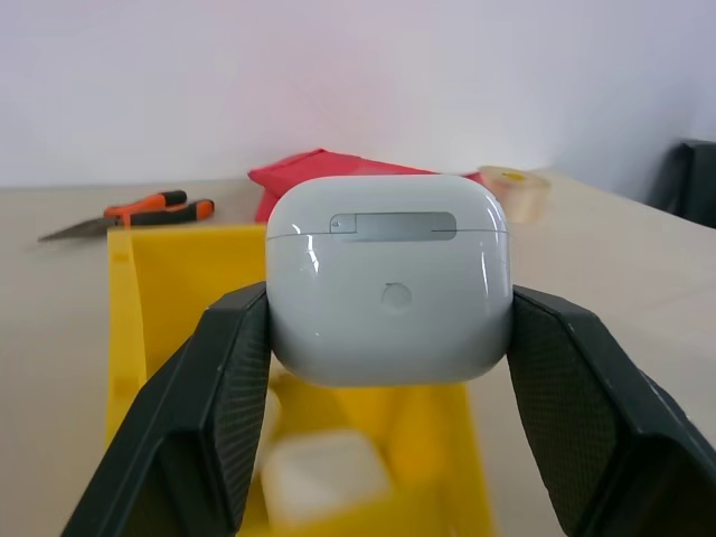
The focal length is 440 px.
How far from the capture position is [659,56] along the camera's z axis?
0.84 meters

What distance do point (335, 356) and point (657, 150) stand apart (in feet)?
3.73

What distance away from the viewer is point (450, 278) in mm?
90

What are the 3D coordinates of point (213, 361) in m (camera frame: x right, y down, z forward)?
(-0.021, 0.014, 0.066)

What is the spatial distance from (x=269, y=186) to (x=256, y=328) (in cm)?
41.4

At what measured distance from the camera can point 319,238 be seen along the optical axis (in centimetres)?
9.0

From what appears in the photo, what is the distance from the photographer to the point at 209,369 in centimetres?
6.5

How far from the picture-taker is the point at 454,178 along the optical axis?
92mm

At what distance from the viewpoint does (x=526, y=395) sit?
0.281ft

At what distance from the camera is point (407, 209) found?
0.09m

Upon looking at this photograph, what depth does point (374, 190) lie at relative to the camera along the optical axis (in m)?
0.09

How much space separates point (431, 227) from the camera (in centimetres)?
9.0

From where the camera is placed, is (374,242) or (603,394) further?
(374,242)

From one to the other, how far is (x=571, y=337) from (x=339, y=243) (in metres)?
0.05

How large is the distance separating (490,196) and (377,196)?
0.94 inches

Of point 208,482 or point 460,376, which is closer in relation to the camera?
point 208,482

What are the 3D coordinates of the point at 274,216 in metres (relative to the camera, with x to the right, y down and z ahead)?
(-0.017, -0.012, 0.094)

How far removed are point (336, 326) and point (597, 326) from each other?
4.7 cm

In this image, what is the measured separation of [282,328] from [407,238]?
0.104 ft

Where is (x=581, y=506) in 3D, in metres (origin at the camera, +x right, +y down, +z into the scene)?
(0.034, 0.035, 0.066)
